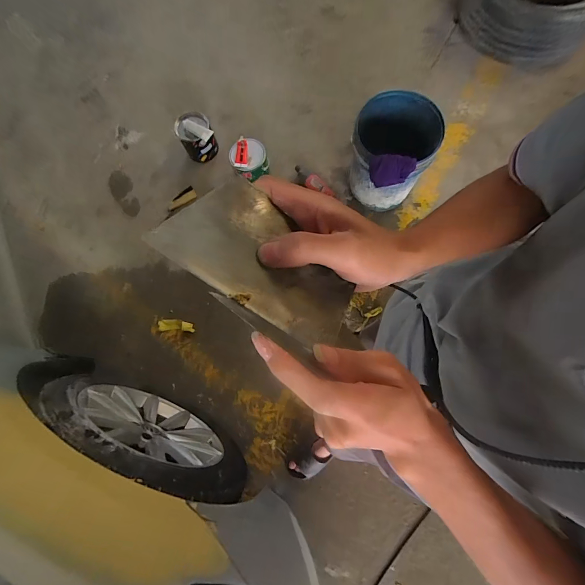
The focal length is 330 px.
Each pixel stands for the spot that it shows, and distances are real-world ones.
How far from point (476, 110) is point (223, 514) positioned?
1.93 m

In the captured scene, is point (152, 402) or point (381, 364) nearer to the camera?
point (381, 364)

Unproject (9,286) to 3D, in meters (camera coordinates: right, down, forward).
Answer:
(-0.996, -0.021, 1.146)

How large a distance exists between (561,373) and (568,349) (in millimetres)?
20

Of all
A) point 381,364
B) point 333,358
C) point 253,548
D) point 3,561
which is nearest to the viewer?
point 333,358

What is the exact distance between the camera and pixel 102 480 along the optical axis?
0.63m

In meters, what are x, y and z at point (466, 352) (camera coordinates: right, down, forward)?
(0.182, 0.063, 0.340)

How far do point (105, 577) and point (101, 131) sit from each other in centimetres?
189.3

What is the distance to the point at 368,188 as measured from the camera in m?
1.32

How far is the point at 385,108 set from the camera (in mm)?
1203

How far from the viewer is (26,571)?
481mm

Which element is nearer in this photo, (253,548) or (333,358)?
(333,358)

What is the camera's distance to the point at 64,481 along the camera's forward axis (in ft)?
1.96

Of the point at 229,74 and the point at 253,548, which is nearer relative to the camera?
the point at 253,548

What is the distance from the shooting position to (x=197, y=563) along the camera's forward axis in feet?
1.93

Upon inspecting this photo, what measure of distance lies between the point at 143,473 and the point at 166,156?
153.6cm

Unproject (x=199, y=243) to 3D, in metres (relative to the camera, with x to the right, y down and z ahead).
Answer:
(-0.056, -0.029, 0.195)

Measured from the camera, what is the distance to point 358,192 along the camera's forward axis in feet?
4.60

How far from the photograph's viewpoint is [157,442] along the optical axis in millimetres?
955

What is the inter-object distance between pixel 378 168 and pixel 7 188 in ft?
5.22

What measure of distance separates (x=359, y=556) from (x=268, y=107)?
1912 mm

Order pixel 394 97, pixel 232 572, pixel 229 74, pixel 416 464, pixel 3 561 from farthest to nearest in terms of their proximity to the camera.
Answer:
1. pixel 229 74
2. pixel 394 97
3. pixel 232 572
4. pixel 3 561
5. pixel 416 464

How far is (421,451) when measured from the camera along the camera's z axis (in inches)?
9.04
